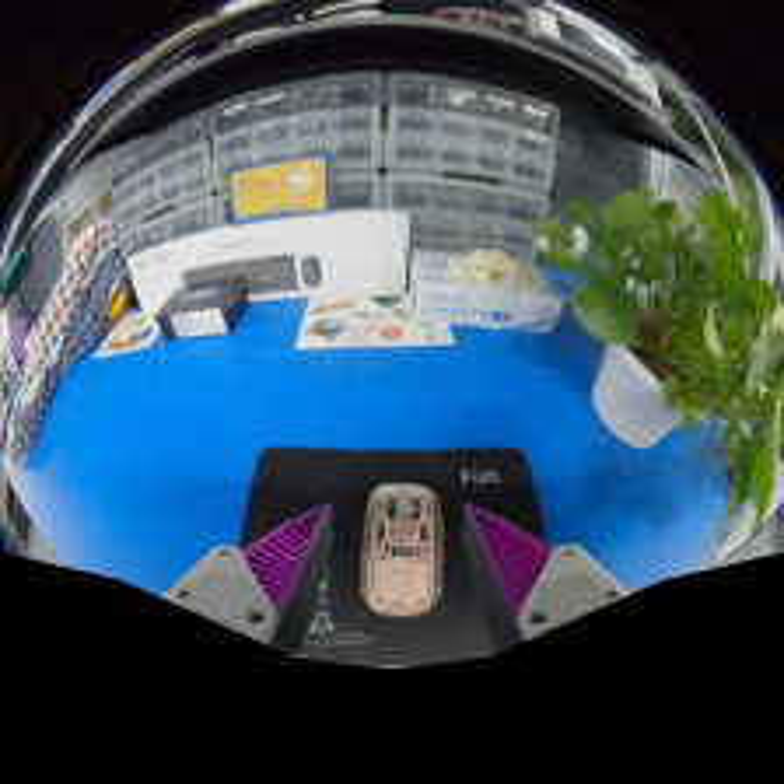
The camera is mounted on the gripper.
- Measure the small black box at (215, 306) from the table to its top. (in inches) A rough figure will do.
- 2 inches.
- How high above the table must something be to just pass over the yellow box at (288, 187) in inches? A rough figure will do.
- 9 inches.
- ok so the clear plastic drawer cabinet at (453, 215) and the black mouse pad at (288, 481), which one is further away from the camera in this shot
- The clear plastic drawer cabinet.
